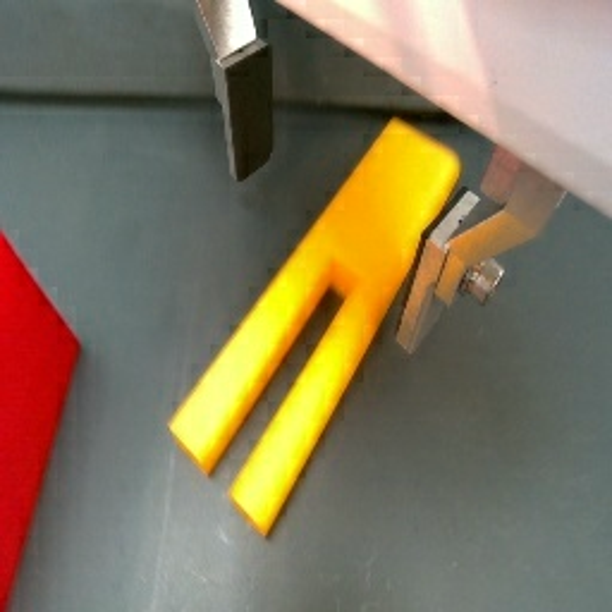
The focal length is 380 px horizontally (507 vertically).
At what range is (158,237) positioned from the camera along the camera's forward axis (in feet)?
0.558

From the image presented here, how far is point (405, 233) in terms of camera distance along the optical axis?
154 mm

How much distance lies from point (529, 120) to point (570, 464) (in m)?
0.111

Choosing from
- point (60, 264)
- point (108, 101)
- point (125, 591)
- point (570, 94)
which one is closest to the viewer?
point (570, 94)

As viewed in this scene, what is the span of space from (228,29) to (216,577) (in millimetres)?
135

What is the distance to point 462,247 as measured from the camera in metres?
0.102

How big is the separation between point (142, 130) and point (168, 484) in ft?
0.478

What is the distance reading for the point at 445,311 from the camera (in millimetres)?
156

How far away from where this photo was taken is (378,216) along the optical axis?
15.8cm

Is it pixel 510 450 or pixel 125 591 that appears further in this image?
pixel 510 450

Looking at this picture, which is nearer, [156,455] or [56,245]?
[156,455]

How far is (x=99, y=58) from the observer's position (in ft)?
0.654

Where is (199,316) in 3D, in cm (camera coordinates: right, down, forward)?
(-4.0, 0.3, 15.3)

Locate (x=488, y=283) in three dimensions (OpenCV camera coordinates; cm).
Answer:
(5.3, -0.5, 10.4)

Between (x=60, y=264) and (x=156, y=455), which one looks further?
(x=60, y=264)

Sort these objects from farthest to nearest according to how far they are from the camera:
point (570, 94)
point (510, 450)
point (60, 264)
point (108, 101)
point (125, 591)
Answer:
point (108, 101), point (60, 264), point (510, 450), point (125, 591), point (570, 94)

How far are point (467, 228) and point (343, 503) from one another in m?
0.075

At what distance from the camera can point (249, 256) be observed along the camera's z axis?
166 mm

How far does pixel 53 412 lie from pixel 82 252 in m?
0.060

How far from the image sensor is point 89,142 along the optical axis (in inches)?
7.74

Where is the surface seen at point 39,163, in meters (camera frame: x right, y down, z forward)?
(-0.133, -0.055, 0.189)

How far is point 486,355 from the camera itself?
0.148 meters

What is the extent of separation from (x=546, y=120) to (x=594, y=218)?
0.527ft
